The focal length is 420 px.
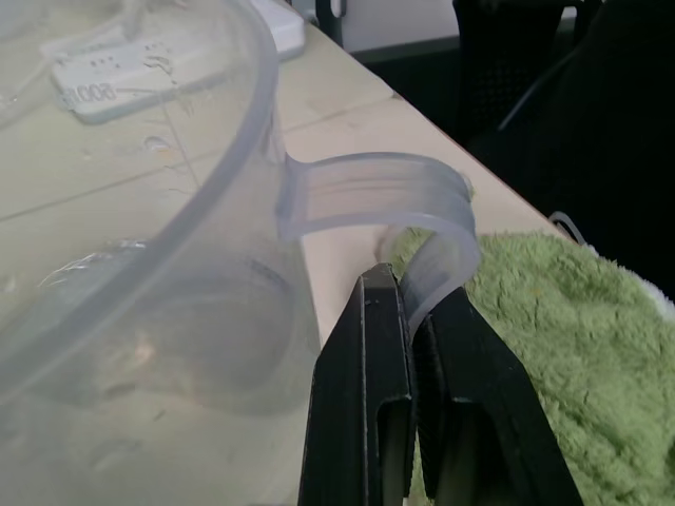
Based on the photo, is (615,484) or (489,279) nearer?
(615,484)

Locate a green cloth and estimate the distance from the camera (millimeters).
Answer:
[548,349], 137 millimeters

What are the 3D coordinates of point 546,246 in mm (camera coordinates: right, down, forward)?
(82, -2, 157)

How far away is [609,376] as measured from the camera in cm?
12.6

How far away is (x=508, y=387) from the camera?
0.198ft

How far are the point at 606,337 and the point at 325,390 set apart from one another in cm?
11.7

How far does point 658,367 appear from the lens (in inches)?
4.97

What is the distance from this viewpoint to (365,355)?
0.207 feet

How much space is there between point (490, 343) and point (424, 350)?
0.01 metres

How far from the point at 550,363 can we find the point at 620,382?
20 mm

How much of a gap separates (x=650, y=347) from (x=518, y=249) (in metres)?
0.05

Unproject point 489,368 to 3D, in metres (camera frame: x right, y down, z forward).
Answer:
(0.024, 0.017, 0.062)

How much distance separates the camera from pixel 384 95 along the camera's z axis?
0.996ft

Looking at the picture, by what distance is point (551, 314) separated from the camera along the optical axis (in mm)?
145

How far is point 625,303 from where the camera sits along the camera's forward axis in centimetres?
13.9

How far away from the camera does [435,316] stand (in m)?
0.07

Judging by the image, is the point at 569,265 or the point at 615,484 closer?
the point at 615,484

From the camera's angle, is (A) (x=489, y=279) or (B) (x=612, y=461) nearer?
(B) (x=612, y=461)
